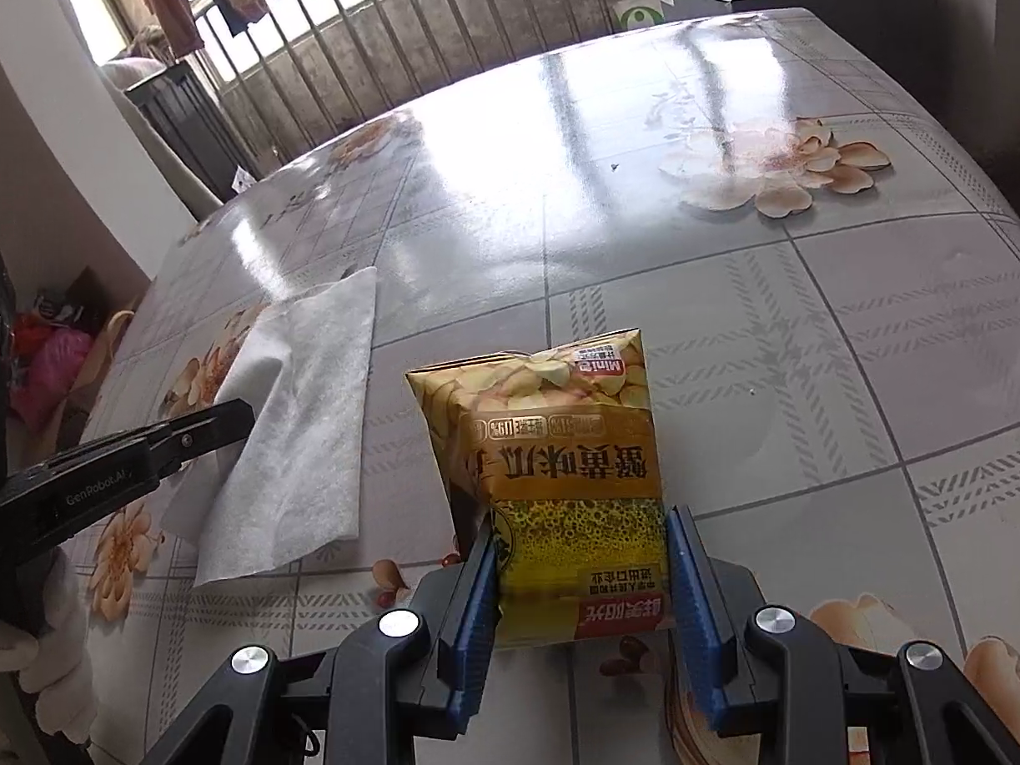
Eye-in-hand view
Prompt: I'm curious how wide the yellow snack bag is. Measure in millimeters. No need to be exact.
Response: Measured across, the yellow snack bag comes to 51 millimeters.

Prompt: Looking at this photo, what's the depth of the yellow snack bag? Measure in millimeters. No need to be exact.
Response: Relative to the camera, the yellow snack bag sits at a depth of 118 millimeters.

